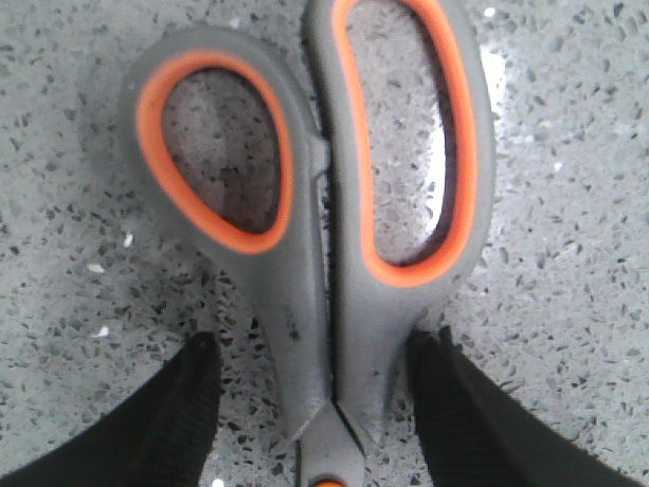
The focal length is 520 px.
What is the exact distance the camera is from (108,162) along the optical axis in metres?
0.121

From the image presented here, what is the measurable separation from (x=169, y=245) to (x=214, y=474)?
0.195 feet

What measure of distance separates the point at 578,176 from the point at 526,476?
7.5cm

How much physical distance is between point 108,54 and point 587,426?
0.467 ft

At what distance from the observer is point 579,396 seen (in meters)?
0.129

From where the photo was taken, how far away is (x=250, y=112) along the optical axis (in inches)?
4.66

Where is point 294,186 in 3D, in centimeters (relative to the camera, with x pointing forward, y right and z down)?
(11.0, -0.6, -1.2)

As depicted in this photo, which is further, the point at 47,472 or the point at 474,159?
the point at 474,159

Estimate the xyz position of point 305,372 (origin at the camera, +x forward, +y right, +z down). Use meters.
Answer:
(0.119, -0.004, 0.029)

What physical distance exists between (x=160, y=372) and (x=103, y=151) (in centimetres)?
5.6

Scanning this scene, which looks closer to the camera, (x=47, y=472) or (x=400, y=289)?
(x=47, y=472)

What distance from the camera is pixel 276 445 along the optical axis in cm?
13.4

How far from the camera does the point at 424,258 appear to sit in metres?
0.122

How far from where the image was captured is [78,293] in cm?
12.6

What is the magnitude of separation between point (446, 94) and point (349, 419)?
0.077 metres

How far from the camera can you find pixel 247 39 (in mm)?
106

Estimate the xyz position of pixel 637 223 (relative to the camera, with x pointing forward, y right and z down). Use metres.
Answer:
(0.121, 0.072, -0.005)

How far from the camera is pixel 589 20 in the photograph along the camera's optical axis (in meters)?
0.113

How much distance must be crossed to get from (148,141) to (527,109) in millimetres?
84

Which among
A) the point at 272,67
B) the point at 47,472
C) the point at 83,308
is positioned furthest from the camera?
the point at 83,308

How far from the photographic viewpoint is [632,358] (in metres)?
0.127

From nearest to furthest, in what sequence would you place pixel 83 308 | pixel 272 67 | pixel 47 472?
pixel 47 472 → pixel 272 67 → pixel 83 308
